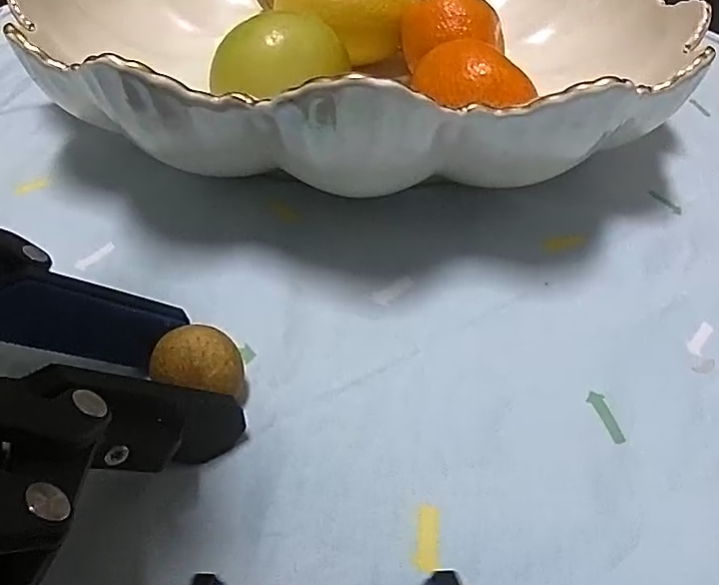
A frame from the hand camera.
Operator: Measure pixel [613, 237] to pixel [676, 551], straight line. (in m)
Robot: 0.110
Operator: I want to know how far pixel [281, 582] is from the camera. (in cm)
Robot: 11.7
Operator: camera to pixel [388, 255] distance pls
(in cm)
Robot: 18.8
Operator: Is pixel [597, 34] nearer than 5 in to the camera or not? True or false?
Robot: false
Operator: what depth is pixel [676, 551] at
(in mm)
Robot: 123
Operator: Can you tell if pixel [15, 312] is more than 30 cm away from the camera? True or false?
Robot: false
